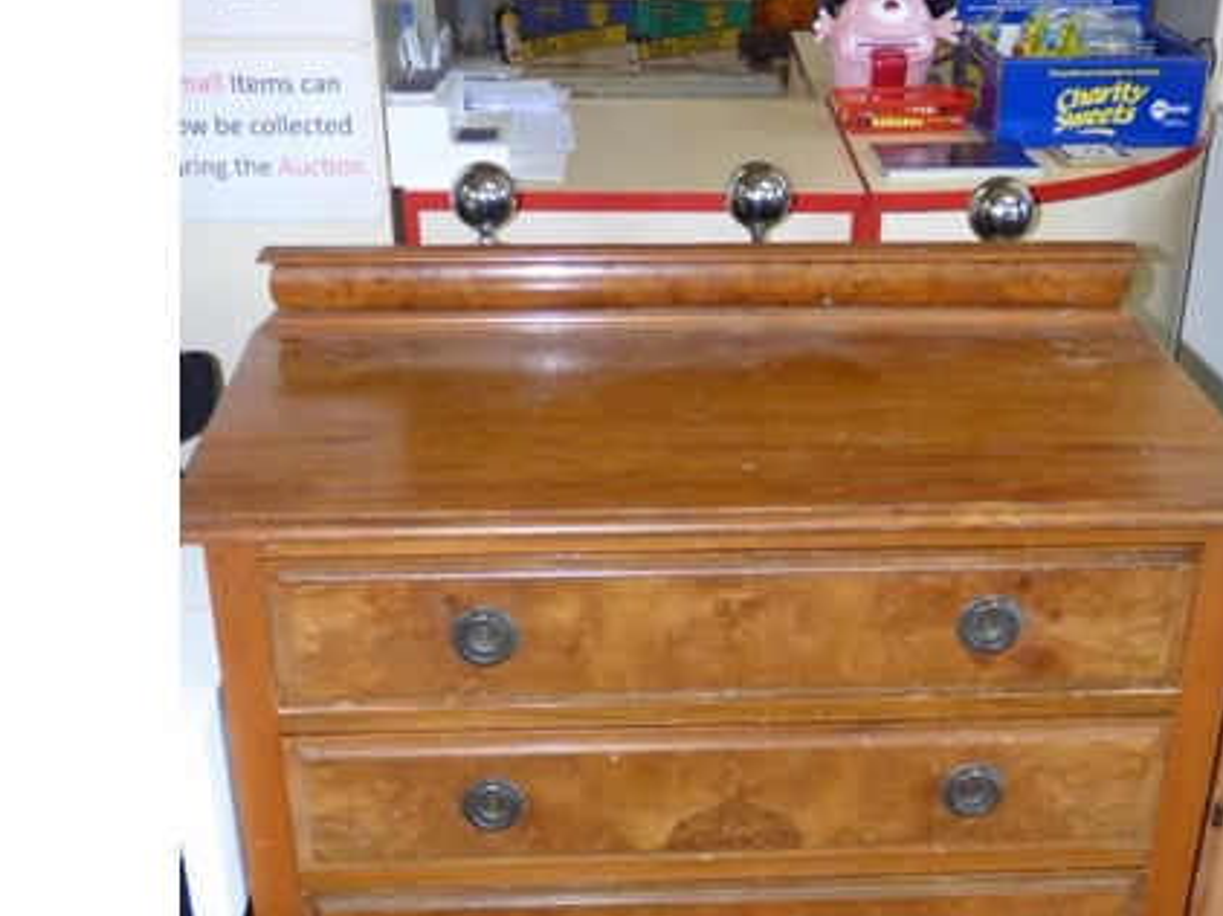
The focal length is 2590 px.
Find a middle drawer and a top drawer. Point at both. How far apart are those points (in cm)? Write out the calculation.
Middle drawer: pixel (723, 795), depth ≈ 224.8 cm
Top drawer: pixel (720, 630), depth ≈ 216.3 cm
Offset across the image ≈ 14.2 cm
Depth offset = 224.8 - 216.3 = 8.5 cm
Distance = √(offset across the image² + depth offset²) = √(14.2² + 8.5²) = 16.5 cm
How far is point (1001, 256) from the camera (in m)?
2.416
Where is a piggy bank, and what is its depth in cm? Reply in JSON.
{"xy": [885, 33], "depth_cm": 369.1}
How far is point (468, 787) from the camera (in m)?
2.222
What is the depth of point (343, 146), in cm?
316.9
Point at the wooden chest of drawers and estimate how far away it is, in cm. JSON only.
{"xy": [714, 688], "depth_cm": 219.1}
